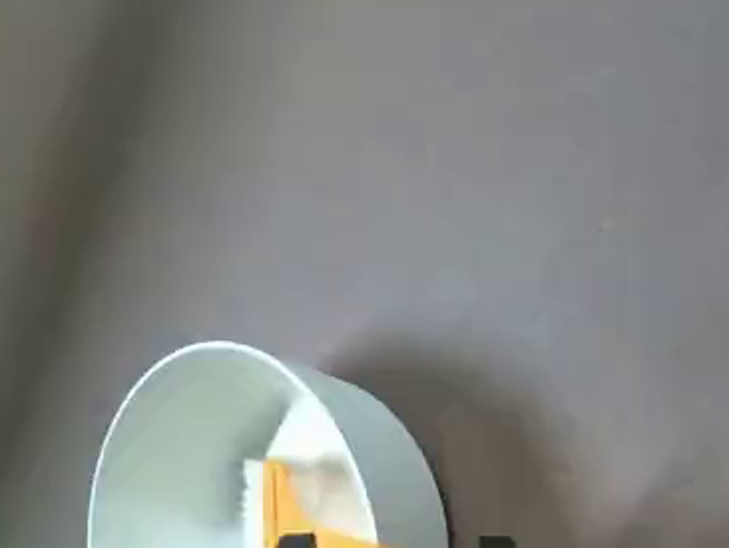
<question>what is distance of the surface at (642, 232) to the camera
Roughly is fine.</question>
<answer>18 cm</answer>
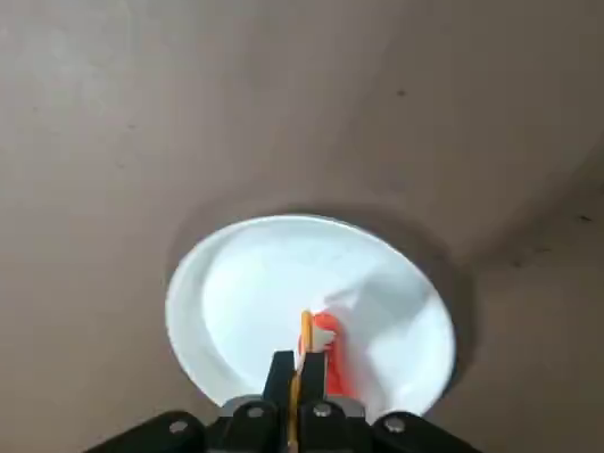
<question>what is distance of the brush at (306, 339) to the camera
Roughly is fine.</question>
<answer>19 cm</answer>
